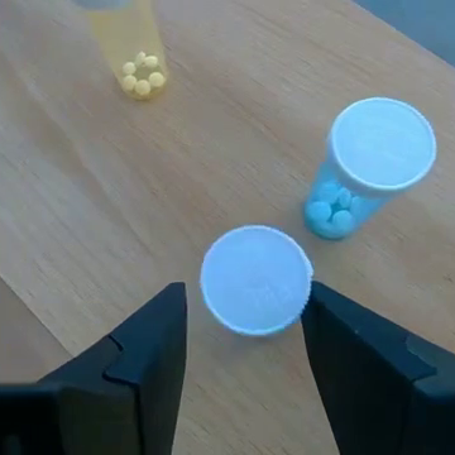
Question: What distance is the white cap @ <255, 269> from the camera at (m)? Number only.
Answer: 0.093

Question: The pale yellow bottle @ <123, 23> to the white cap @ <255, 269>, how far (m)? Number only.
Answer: 0.098

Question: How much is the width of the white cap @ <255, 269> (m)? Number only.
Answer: 0.024

